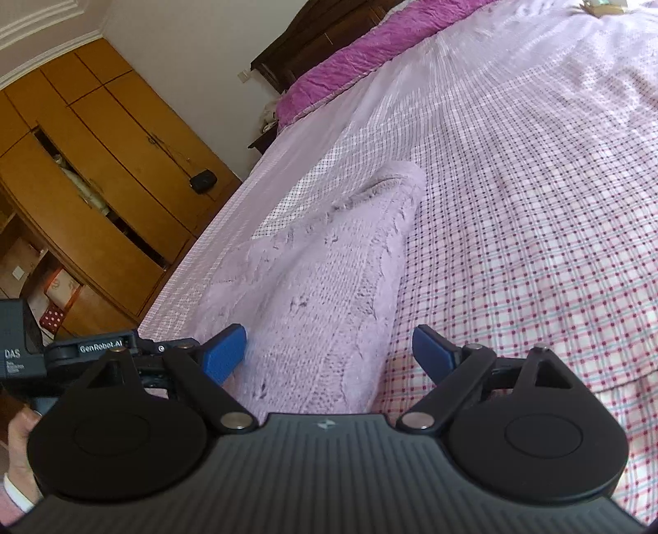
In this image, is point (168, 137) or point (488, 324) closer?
point (488, 324)

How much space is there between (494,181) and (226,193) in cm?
265.6

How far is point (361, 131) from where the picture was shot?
1.737 ft

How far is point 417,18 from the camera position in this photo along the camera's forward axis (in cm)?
107.7

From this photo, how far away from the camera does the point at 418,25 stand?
3.507ft

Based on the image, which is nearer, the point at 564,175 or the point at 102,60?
the point at 564,175

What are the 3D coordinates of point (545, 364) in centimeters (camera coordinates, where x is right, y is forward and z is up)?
(6.6, 7.2, -3.3)

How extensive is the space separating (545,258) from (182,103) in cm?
291.0

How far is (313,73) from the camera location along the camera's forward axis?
4.516 feet

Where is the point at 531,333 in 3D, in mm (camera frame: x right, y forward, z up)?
(99, 122, -37)

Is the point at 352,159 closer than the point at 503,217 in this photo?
No

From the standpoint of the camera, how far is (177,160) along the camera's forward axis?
7.411ft

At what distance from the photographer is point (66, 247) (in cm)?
140.6

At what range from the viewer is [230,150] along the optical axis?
2563 millimetres

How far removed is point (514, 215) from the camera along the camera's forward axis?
178 mm

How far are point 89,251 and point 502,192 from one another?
213.6 centimetres

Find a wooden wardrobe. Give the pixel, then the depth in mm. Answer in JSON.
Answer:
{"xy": [82, 173], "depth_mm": 1552}

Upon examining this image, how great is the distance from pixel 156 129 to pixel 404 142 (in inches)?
99.17
